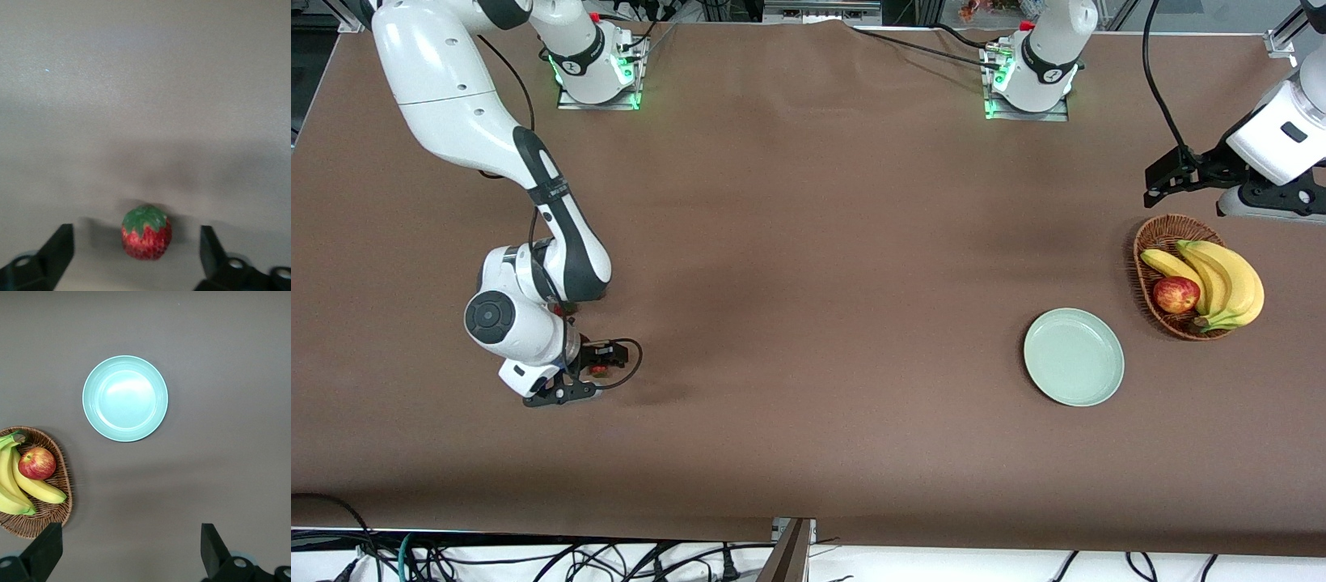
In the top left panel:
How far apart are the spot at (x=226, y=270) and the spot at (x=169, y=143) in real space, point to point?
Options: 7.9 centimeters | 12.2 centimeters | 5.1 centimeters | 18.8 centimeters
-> 7.9 centimeters
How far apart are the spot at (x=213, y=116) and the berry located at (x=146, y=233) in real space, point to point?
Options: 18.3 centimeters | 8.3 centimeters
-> 8.3 centimeters
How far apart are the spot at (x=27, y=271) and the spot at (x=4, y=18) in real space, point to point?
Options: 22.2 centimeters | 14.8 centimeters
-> 14.8 centimeters
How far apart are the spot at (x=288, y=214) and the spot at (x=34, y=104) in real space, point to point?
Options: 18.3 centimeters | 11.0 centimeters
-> 18.3 centimeters
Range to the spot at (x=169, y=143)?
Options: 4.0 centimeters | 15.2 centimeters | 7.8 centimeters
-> 15.2 centimeters
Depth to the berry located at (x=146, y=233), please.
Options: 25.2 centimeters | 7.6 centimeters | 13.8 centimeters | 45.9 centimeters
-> 13.8 centimeters
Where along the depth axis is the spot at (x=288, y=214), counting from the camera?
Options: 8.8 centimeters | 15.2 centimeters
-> 15.2 centimeters
